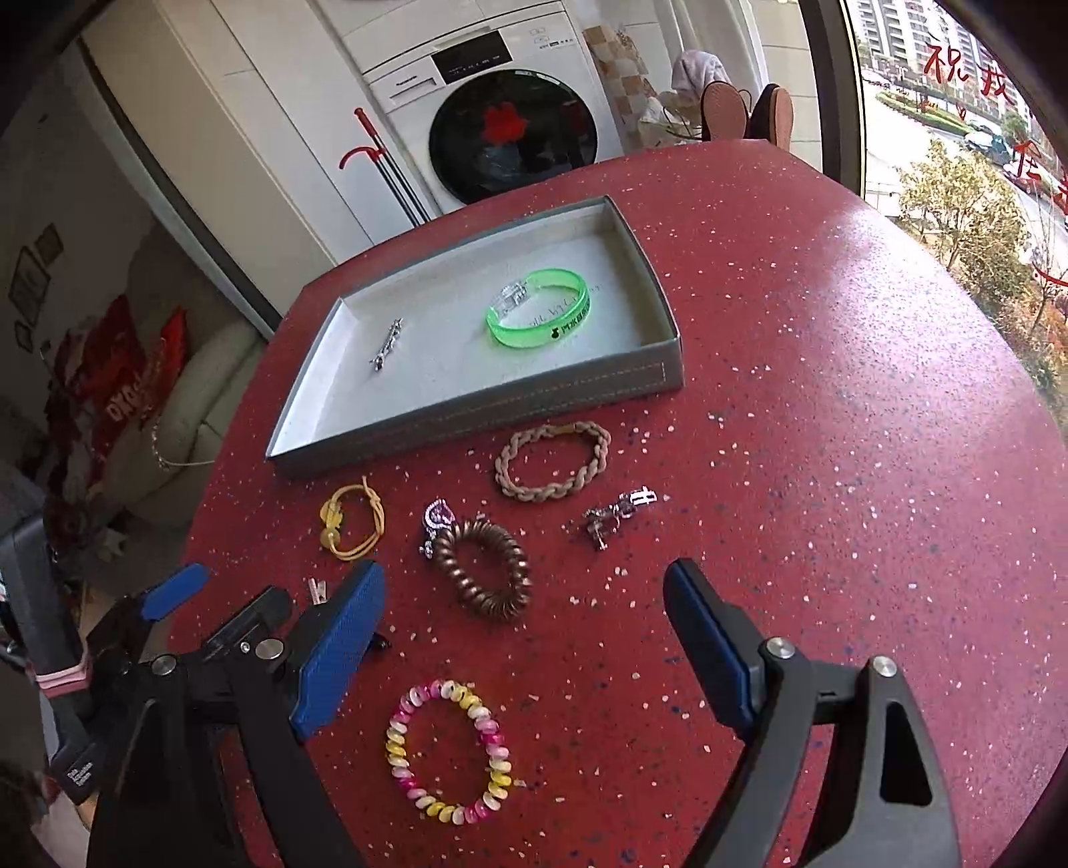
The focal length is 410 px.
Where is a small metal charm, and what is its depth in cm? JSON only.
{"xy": [606, 519], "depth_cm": 18.4}
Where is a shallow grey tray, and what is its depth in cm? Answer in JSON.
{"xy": [446, 381], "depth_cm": 28.1}
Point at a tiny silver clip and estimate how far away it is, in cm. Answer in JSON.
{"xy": [439, 517], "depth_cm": 20.9}
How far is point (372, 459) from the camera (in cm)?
26.4
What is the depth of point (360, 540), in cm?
23.7
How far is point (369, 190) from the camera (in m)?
1.035
